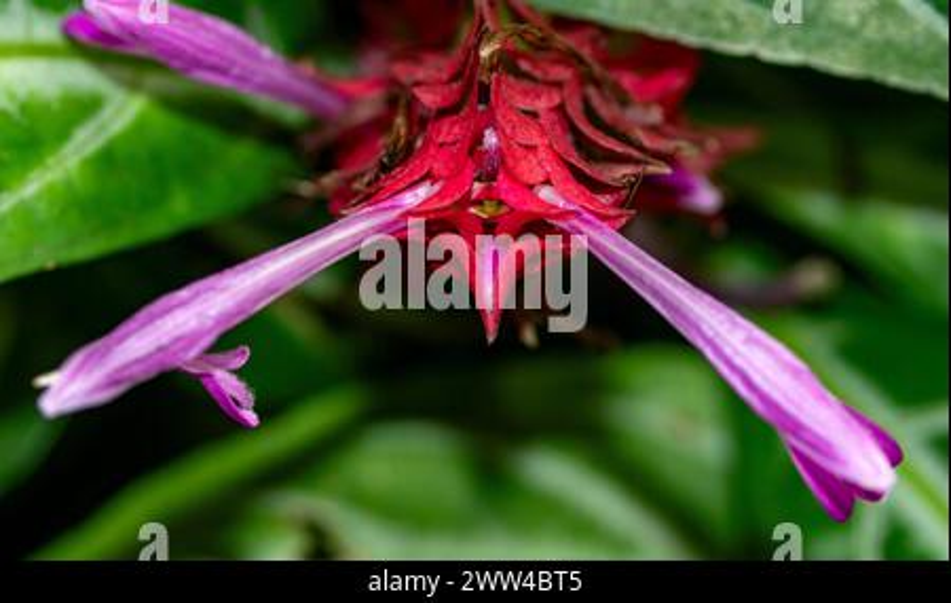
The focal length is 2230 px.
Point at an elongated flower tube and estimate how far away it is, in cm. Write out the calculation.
Location: (210, 320)
Edge pixels: (45, 413), (434, 189)
Span in pixels = √((434 − 45)² + (413 − 189)²) = 449 px
Actual span ≈ 4.5 cm
Distance from the camera = focal length × actual span / span in pixels = 2230 × 4.5 / 449 = 22.3 cm
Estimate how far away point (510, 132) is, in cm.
23.8
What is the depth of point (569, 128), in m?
0.251
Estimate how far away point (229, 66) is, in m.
0.263
